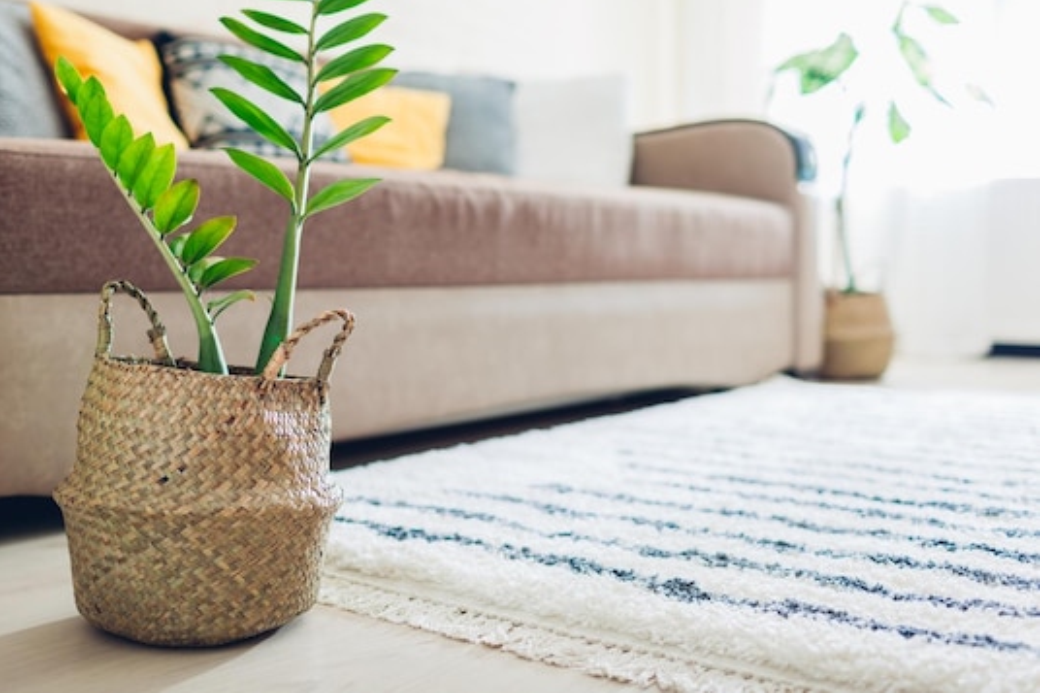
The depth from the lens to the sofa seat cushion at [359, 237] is 243 cm.
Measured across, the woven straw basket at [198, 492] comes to 25 cm.
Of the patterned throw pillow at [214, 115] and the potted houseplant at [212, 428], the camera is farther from the patterned throw pillow.
